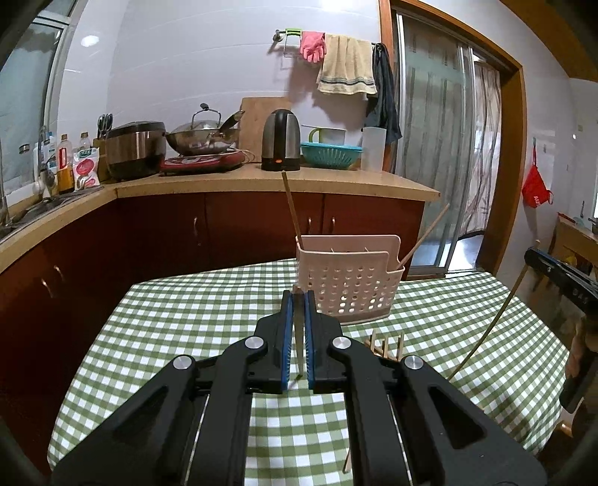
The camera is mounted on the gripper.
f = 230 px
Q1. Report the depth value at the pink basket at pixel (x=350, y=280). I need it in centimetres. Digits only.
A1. 34.6

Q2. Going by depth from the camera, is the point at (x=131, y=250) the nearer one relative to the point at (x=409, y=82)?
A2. Yes.

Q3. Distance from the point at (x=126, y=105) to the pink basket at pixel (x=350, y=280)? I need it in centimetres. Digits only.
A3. 154.1

